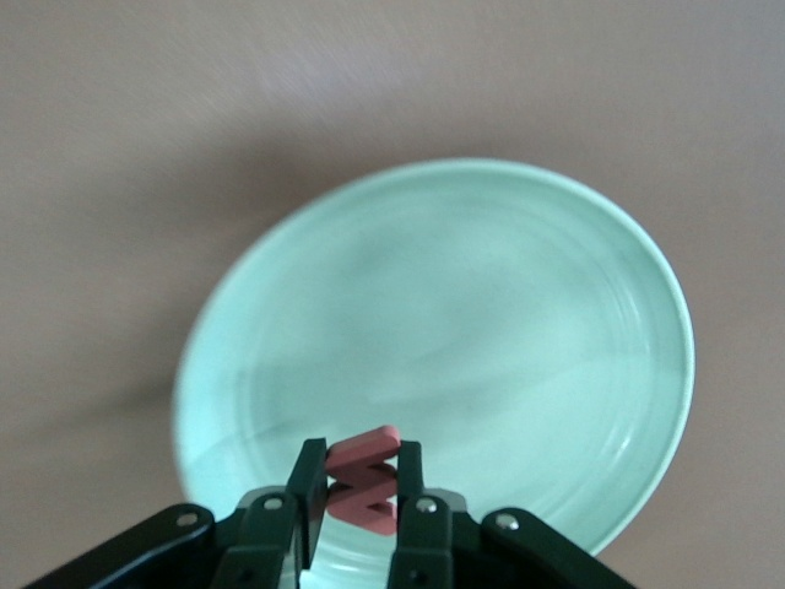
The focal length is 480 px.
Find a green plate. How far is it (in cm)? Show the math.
Location: (478, 306)
Endpoints: (197, 323), (693, 370)
Apparent size = √((693 - 197)² + (370 - 323)²) = 498 px
Physical size ≈ 18.4 cm
Distance = focal length × physical size / apparent size = 480 × 18.4 / 498 = 17.7 cm
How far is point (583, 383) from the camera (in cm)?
20.2
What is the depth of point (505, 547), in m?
0.101
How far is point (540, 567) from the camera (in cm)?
9.5
